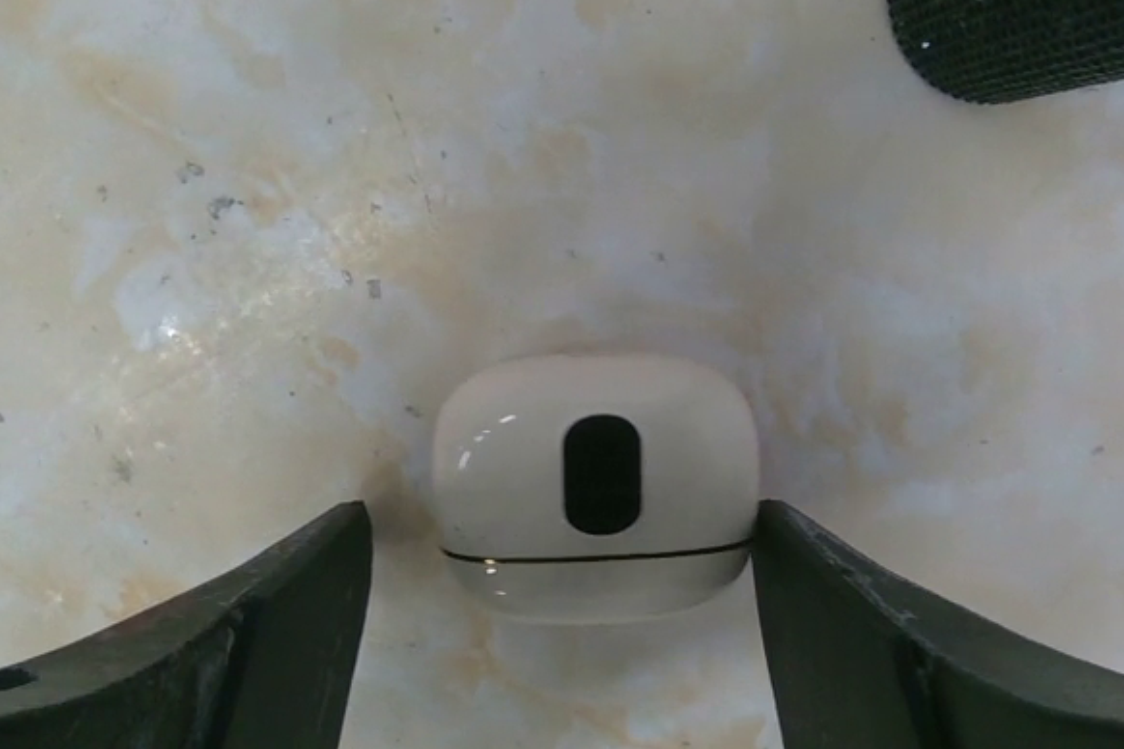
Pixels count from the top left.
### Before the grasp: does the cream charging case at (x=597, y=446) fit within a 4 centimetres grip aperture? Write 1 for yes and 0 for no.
0

